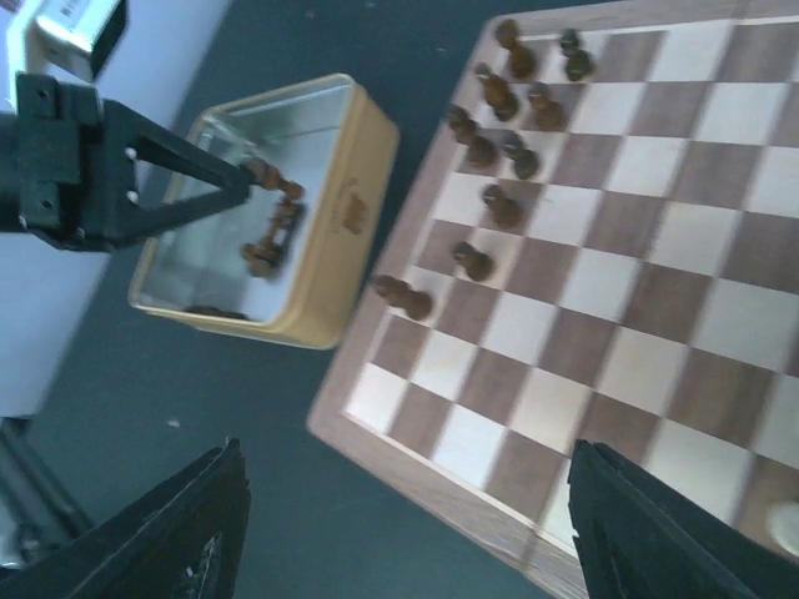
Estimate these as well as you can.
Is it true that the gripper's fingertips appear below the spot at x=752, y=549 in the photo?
No.
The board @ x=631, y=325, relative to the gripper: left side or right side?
I'd say right.
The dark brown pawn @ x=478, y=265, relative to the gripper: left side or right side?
I'd say right.
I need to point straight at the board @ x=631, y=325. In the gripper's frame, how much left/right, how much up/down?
The gripper should go 96 mm right and 29 mm down.
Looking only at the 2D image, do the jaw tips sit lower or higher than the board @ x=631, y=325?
In the 2D image, the jaw tips appear lower than the board @ x=631, y=325.
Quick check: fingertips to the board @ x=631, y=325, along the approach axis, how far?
113 mm from the fingertips.
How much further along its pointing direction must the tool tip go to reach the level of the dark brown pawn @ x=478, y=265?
Estimated 160 mm.
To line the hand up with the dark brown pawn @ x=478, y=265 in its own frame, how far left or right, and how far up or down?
You'd move 37 mm right and 20 mm down.
